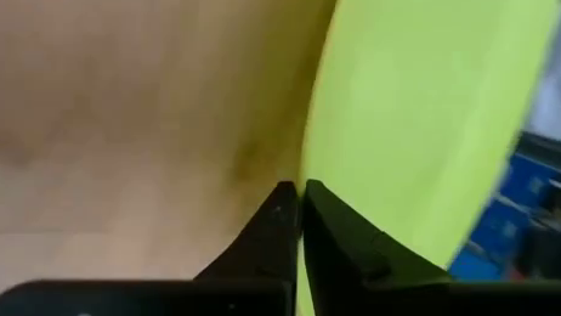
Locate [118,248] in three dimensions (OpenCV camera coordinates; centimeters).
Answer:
(-5.7, 3.1, 13.5)

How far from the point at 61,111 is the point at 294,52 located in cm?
8.9

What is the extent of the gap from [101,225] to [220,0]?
0.082 meters

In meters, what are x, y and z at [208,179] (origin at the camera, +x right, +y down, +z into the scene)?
(-0.028, 0.008, 0.152)

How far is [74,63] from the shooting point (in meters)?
0.099

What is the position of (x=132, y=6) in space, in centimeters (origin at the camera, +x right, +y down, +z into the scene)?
(-4.0, -4.1, 10.3)

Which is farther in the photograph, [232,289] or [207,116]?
[207,116]

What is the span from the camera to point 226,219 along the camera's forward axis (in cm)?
17.0

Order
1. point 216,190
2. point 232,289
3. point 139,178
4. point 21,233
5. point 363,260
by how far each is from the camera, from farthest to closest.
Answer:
point 216,190
point 139,178
point 21,233
point 363,260
point 232,289

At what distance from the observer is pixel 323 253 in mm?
79

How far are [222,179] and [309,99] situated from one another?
53 millimetres

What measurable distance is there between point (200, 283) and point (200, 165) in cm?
11.2

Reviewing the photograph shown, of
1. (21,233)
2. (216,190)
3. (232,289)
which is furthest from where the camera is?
(216,190)

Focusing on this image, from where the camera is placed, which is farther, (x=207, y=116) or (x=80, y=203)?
(x=207, y=116)

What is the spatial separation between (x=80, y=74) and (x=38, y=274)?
0.208 feet

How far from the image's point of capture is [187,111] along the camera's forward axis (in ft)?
0.430

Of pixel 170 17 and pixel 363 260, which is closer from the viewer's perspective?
pixel 363 260

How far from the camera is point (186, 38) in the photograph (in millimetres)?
119

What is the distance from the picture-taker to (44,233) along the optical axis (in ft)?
0.372

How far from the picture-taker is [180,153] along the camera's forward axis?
0.450 ft

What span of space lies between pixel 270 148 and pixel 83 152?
80 millimetres

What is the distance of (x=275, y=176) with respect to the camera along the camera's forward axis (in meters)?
0.182

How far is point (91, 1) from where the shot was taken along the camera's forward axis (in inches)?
3.74
